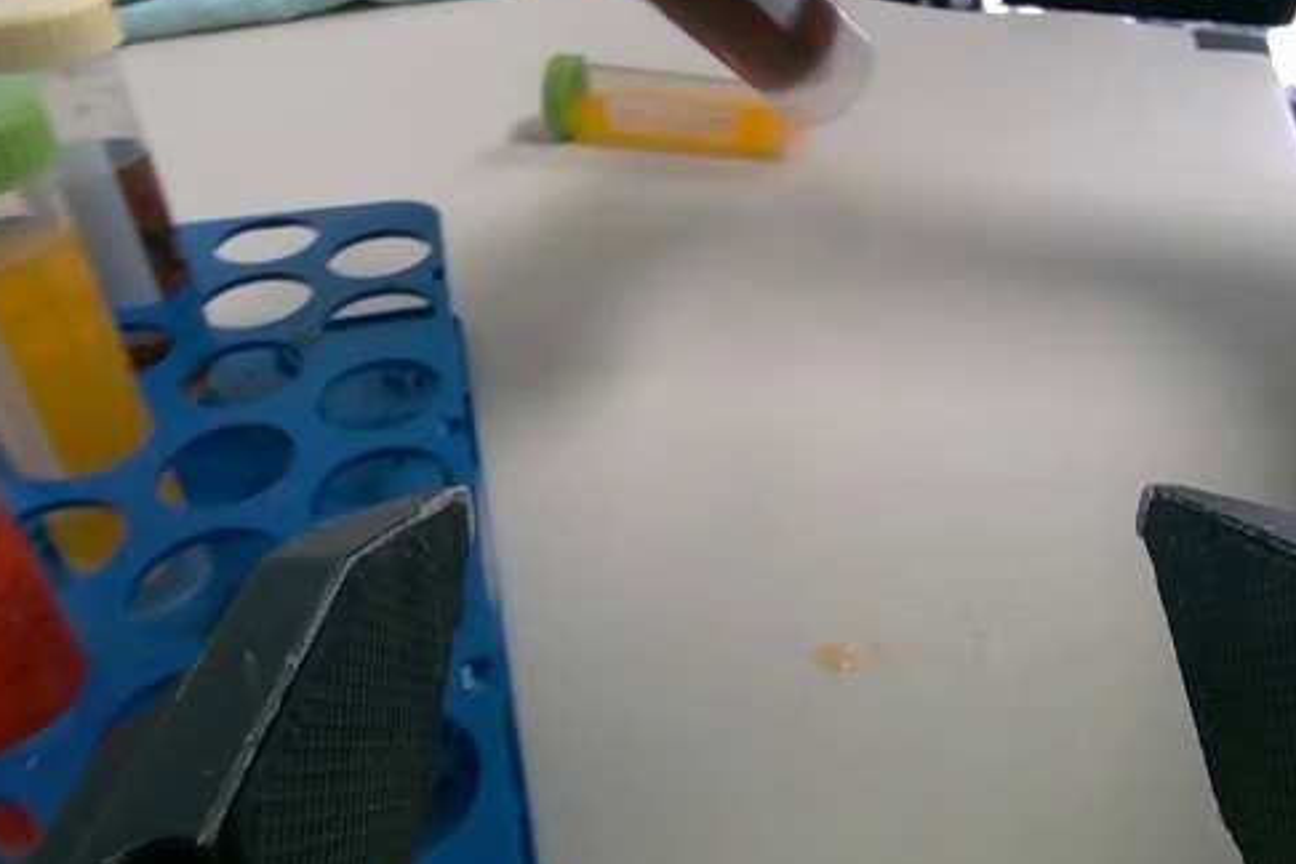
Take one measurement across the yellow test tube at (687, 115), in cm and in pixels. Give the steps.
Physical size ≈ 10.6 cm
Endpoints: (544, 93), (792, 131)
Size in the image = √((792 - 544)² + (131 - 93)²) = 251 px
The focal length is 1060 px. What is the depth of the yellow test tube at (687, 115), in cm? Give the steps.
Distance from the camera = focal length × physical size / size in the image = 1060 × 10.6 / 251 = 44.8 cm
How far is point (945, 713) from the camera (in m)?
0.218
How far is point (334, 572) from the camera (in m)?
0.074
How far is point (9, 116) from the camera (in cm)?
18.2
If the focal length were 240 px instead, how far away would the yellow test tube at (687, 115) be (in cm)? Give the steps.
Distance from the camera = focal length × physical size / size in the image = 240 × 10.6 / 251 = 10.1 cm
